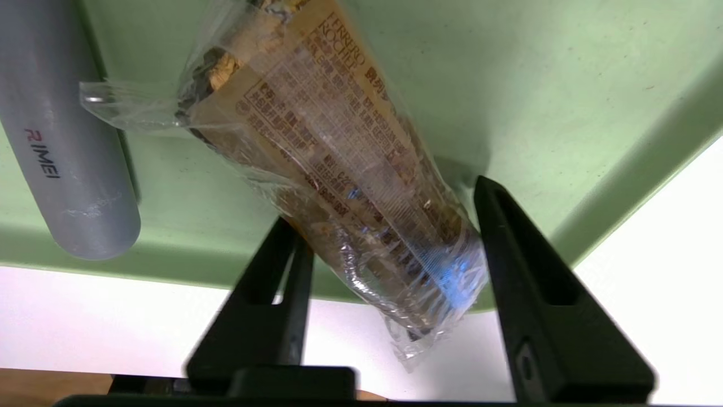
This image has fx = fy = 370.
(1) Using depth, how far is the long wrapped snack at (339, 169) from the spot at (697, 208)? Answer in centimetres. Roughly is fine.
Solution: around 15 centimetres
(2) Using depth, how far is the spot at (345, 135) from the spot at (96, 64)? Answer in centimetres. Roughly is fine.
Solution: around 7 centimetres
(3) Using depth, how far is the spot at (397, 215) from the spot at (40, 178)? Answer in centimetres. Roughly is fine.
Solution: around 9 centimetres
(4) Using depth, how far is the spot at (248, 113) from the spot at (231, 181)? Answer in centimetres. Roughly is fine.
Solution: around 6 centimetres
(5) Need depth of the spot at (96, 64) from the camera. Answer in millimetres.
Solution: around 91 millimetres
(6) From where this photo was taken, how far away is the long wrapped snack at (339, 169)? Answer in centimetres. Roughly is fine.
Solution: around 8 centimetres
